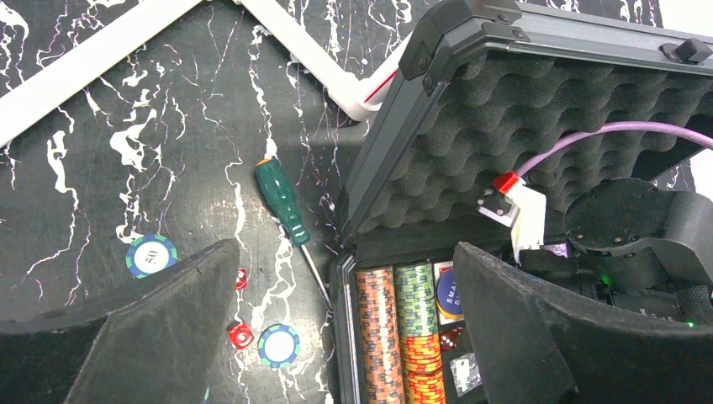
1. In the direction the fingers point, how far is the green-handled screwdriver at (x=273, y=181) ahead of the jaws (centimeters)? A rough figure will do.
15 centimeters
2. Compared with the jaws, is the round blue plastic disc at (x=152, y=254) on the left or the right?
left
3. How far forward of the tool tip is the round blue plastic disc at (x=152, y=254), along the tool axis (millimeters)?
87 millimeters
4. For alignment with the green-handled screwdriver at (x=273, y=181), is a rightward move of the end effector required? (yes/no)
no
